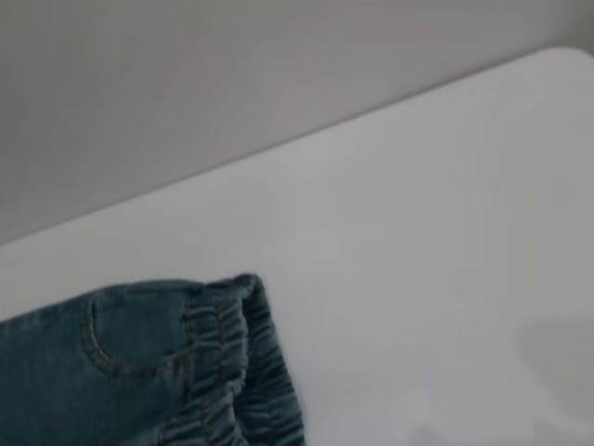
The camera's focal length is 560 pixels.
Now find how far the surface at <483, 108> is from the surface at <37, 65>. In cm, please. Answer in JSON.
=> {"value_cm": 32.7}
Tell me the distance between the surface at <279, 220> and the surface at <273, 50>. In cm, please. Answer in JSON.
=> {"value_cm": 12.6}
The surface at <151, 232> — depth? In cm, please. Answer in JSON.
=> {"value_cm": 46.6}
